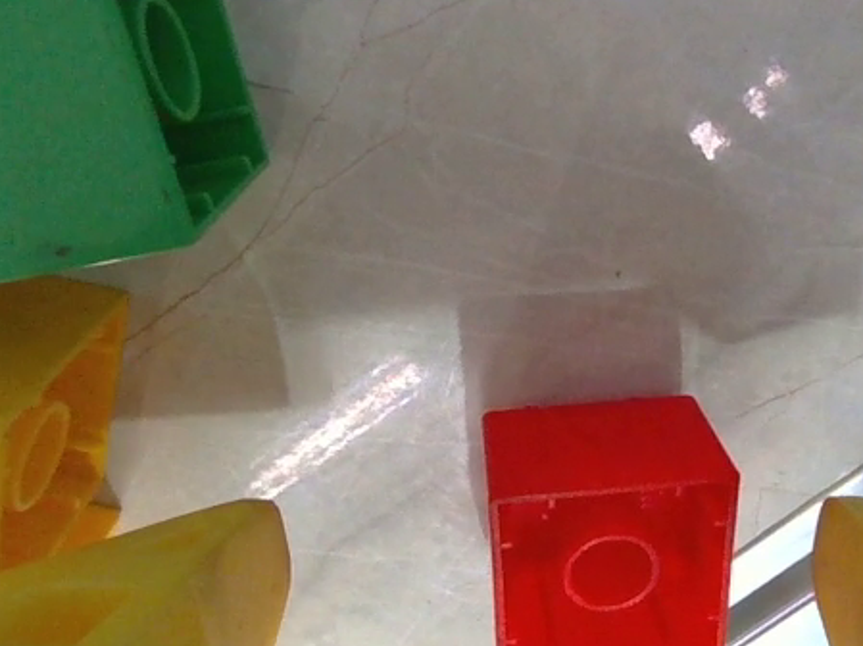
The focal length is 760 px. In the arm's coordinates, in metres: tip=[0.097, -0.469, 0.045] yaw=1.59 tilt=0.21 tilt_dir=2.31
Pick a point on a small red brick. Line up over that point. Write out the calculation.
Small red brick: pixel (608, 531)
Where the gripper would land: (539, 501)
Offset right in the picture ≈ 0.010 m
Offset up in the picture ≈ -0.007 m
Picture right, in the arm's axes = (cos(yaw), sin(yaw)) = (cos(1.59), sin(1.59)) = (-0.019, 1.000)
Picture up, in the arm's axes = (-sin(yaw), cos(yaw)) = (-1.000, -0.019)
Move = offset right × picture right + offset up × picture up = 0.010 × (-0.019, 1.000) + (-0.007) × (-1.000, -0.019) = (0.007, 0.010) m
Target = tip + move = (0.097, -0.469) + (0.007, 0.010) = (0.104, -0.459) m
Distance to move = √(0.007² + 0.010²) = 0.012 m
Lined up before the move (within 0.02 m)? 0.012 < 0.02, so yes
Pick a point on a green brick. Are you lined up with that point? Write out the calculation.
Green brick: pixel (73, 79)
Where the gripper would land: (539, 501)
Offset right in the picture ≈ -0.040 m
Offset up in the picture ≈ 0.057 m
Picture right, in the arm's axes = (cos(yaw), sin(yaw)) = (cos(1.59), sin(1.59)) = (-0.019, 1.000)
Picture up, in the arm's axes = (-sin(yaw), cos(yaw)) = (-1.000, -0.019)
Move = offset right × picture right + offset up × picture up = -0.040 × (-0.019, 1.000) + 0.057 × (-1.000, -0.019) = (-0.056, -0.041) m
Target = tip + move = (0.097, -0.469) + (-0.056, -0.041) = (0.041, -0.510) m
Distance to move = √((-0.056)² + (-0.041)²) = 0.069 m
Lined up (within 0.02 m)? 0.069 ≥ 0.02, so no
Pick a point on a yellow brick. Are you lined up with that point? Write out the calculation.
Yellow brick: pixel (16, 406)
Where the gripper would land: (539, 501)
Offset right in the picture ≈ -0.054 m
Offset up in the picture ≈ 0.025 m
Picture right, in the arm's axes = (cos(yaw), sin(yaw)) = (cos(1.59), sin(1.59)) = (-0.019, 1.000)
Picture up, in the arm's axes = (-sin(yaw), cos(yaw)) = (-1.000, -0.019)
Move = offset right × picture right + offset up × picture up = -0.054 × (-0.019, 1.000) + 0.025 × (-1.000, -0.019) = (-0.024, -0.054) m
Target = tip + move = (0.097, -0.469) + (-0.024, -0.054) = (0.073, -0.523) m
Distance to move = √((-0.024)² + (-0.054)²) = 0.059 m
Lined up (within 0.02 m)? 0.059 ≥ 0.02, so no
